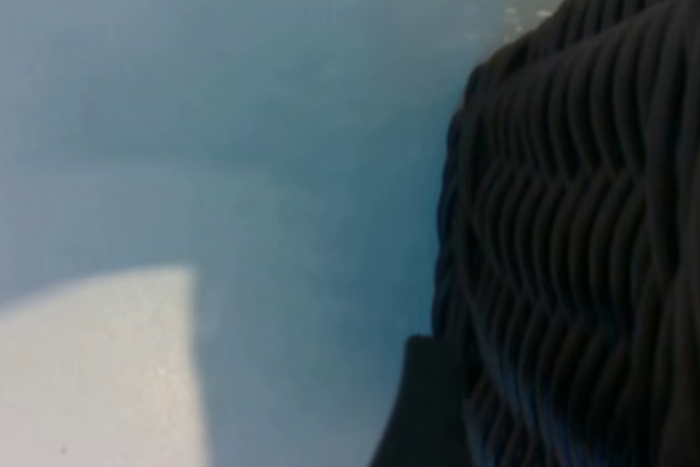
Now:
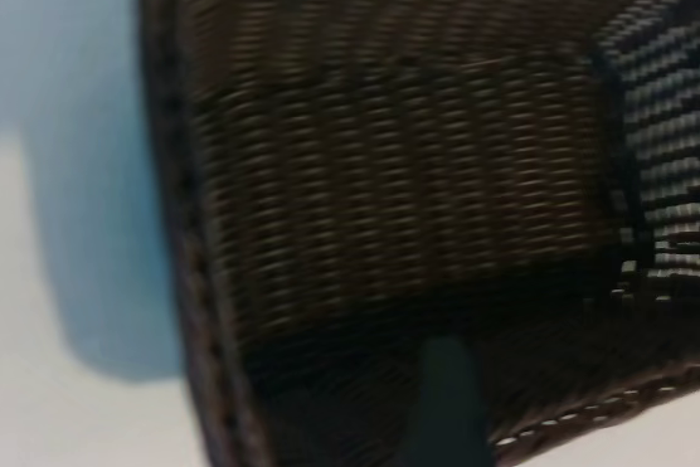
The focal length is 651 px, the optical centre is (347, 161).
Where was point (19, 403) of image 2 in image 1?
out of view
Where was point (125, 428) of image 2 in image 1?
out of view
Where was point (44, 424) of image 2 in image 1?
out of view
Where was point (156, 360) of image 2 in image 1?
out of view
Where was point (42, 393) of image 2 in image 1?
out of view
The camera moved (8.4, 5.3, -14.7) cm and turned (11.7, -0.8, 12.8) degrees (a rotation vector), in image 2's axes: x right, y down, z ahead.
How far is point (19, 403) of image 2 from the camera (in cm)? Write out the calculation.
In image 1: out of view, so can't triangulate
Depth by eye ≈ 22.3 cm
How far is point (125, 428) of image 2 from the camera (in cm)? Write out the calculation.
In image 1: out of view, so can't triangulate
Depth by eye ≈ 23.7 cm
